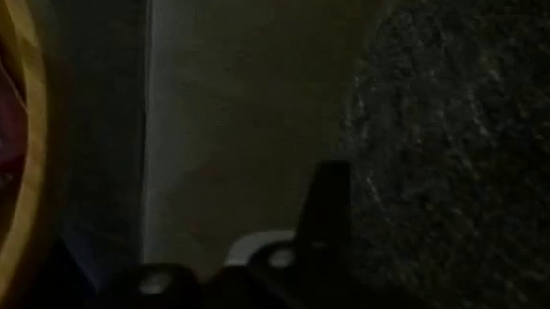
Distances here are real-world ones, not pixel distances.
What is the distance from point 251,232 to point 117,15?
0.477 feet

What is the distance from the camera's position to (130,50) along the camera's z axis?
0.399 metres

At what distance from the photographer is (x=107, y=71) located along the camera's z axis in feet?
1.310

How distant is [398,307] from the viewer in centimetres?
9.5

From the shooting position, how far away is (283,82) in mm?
352

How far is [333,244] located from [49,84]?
0.198 m

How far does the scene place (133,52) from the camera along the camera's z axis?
39.8 cm

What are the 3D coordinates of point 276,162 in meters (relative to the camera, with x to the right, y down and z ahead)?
(0.001, 0.004, 0.351)

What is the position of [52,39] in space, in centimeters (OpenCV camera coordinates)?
(-8.7, -4.7, 30.4)

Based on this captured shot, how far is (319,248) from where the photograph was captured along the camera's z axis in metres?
0.125

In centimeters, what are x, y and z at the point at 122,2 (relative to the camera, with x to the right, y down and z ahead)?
(-8.2, -8.4, 40.8)

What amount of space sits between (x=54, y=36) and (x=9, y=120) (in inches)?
3.04

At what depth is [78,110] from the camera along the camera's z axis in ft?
1.306

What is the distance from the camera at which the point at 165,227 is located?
374mm

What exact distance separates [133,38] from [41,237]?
0.450ft

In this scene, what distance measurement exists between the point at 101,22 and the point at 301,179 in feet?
0.487

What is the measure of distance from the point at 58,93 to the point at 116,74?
9.6 cm

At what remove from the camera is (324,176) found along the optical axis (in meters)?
0.148
